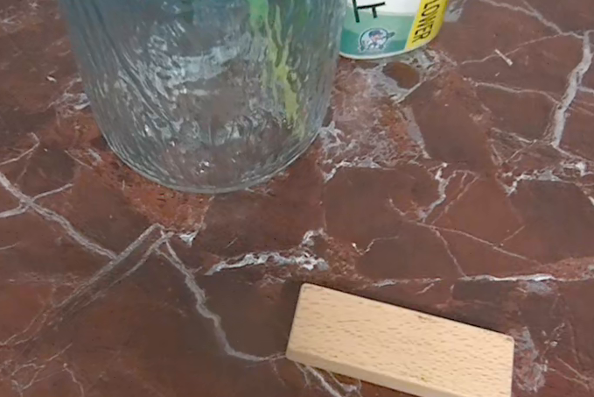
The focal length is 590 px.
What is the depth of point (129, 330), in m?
0.256
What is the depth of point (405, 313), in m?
0.247
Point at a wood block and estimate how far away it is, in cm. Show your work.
Position in the image: (442, 359)
Endpoints: (294, 321), (511, 378)
Size in pixels = sqrt((511 - 294)^2 + (378 - 321)^2) = 224 px
Physical size ≈ 8.9 cm
Distance = focal length * physical size / size in pixels = 590 * 8.9 / 224 = 23.4 cm
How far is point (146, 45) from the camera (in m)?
0.203
